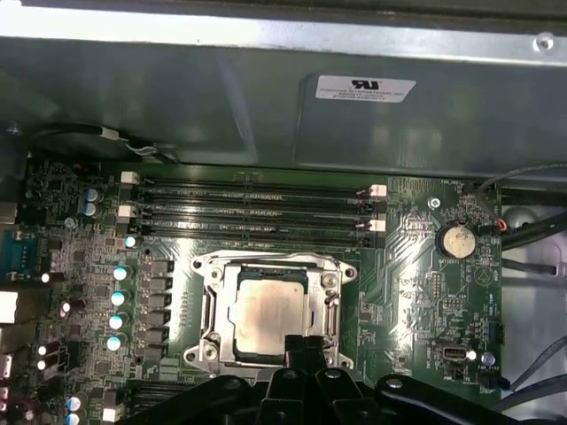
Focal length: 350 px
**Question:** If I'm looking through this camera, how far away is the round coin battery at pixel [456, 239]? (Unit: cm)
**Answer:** 21.5 cm

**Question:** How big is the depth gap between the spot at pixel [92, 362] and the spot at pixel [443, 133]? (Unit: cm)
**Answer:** 6.2 cm

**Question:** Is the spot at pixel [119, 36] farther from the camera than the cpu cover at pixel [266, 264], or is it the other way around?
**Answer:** The cpu cover at pixel [266, 264]

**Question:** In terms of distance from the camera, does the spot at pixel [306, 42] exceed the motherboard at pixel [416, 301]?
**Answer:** No

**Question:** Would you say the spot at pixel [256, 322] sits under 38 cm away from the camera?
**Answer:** Yes

